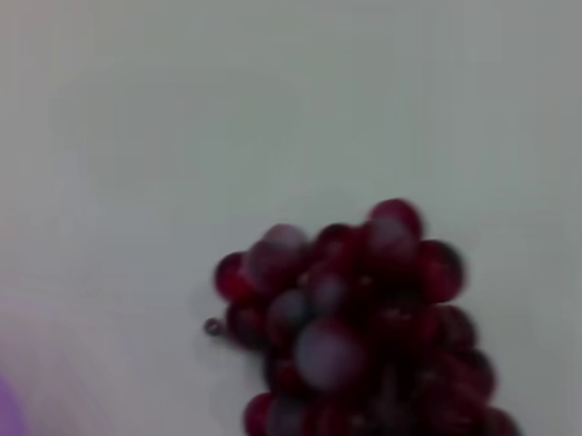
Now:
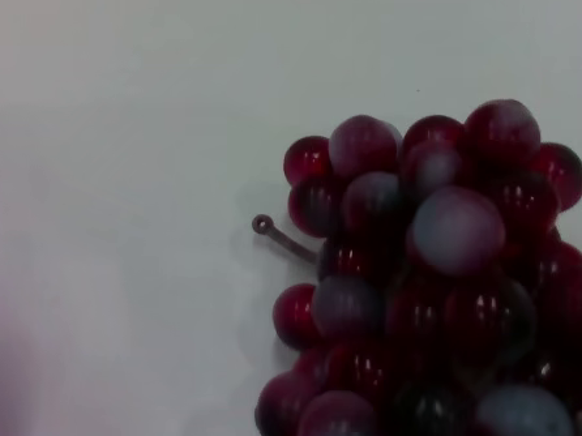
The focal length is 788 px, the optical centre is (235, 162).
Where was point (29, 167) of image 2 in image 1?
[40, 264]
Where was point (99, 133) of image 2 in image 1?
[94, 220]
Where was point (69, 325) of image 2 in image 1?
[94, 402]
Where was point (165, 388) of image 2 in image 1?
out of view
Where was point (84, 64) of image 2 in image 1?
[71, 156]
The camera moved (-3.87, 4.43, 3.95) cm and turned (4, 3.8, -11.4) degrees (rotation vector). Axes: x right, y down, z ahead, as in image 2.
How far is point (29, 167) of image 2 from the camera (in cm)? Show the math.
In image 1: (40, 264)
Lens distortion: small
Corrected for the turn = (40, 264) rotated by (-4, -3.8, 11.4) degrees = (-41, 275)
Parallax in y = 275 - 167 = 108 px
Pixels from centre = 275 - 162 = 113 px
Depth = (focal length * move down - pixels from centre * move ahead) / parallax = (788 * 4.43 - 113 * 3.95) / 108 = (3490.84 - 446.35) / 108 = 3044.49 / 108 = 28.2 cm
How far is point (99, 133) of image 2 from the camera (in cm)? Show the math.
In image 1: (94, 220)
Lens distortion: small
Corrected for the turn = (94, 220) rotated by (-4, -3.8, 11.4) degrees = (24, 242)
Parallax in y = 242 - 133 = 109 px
Pixels from centre = 242 - 162 = 80 px
Depth = (focal length * move down - pixels from centre * move ahead) / parallax = (788 * 4.43 - 80 * 3.95) / 109 = (3490.84 - 316) / 109 = 3174.84 / 109 = 29.1 cm
